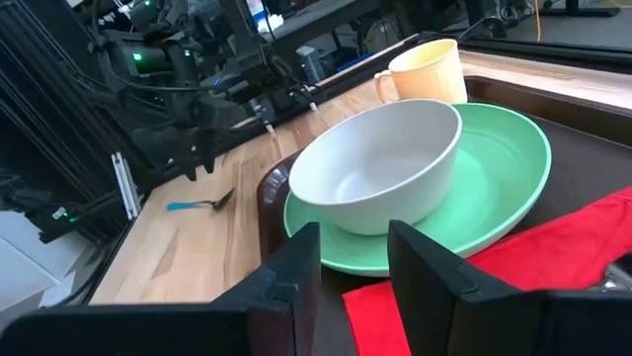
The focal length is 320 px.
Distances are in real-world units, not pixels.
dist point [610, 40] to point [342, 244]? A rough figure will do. 2676 mm
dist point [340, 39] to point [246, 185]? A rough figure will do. 3718 mm
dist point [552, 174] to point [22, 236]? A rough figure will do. 3538 mm
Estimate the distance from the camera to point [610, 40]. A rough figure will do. 2026 mm
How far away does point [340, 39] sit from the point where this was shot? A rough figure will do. 3834 mm
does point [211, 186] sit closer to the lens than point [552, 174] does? no
